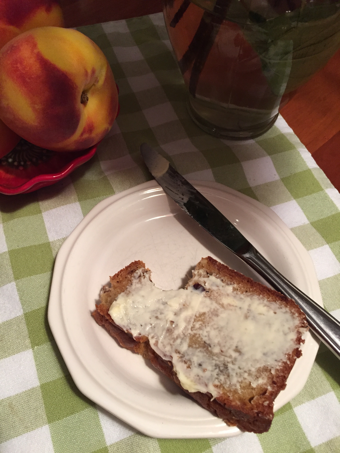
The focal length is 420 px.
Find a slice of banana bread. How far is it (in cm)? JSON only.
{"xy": [210, 336], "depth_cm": 24.3}
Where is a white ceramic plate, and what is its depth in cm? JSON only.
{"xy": [168, 264], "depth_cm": 28.6}
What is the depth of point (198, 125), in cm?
34.3
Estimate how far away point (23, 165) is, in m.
0.29
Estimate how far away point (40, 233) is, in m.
0.28
